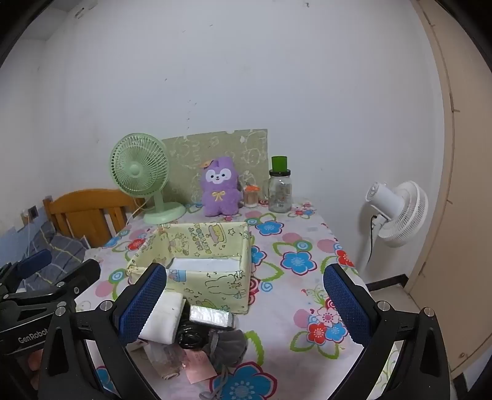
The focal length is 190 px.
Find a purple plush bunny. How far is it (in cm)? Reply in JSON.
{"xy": [221, 196], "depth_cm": 63.4}
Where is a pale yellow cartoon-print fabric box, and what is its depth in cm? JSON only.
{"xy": [224, 290], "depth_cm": 25.5}
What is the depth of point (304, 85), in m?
0.59
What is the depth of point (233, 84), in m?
0.60
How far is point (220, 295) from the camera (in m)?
0.26
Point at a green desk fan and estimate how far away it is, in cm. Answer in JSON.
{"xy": [139, 166], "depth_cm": 49.8}
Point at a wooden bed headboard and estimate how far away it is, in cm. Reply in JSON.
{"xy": [93, 202], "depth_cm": 76.2}
